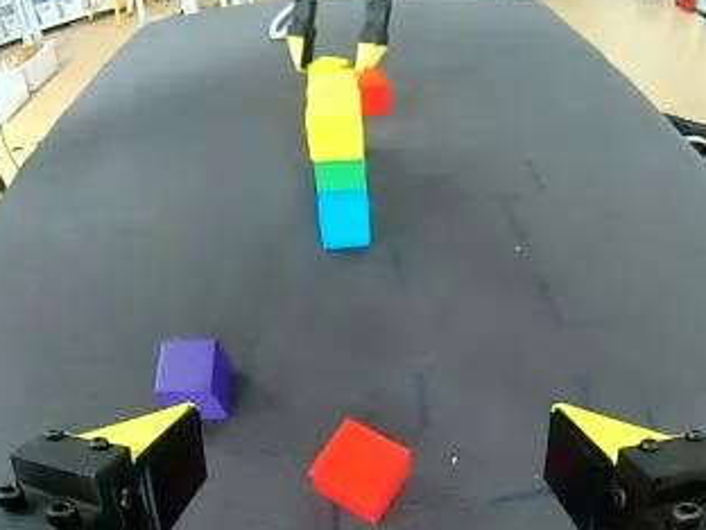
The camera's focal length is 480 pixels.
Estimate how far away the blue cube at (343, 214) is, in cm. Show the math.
Actual size ~ 3.6 cm
Endpoints: (343, 191), (343, 248)
Apparent size = 248 - 191 = 57 px
Depth = focal length * actual size / apparent size = 480 * 3.6 / 57 = 30.3 cm
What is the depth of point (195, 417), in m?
0.104
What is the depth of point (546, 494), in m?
0.187
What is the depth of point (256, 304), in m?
0.269
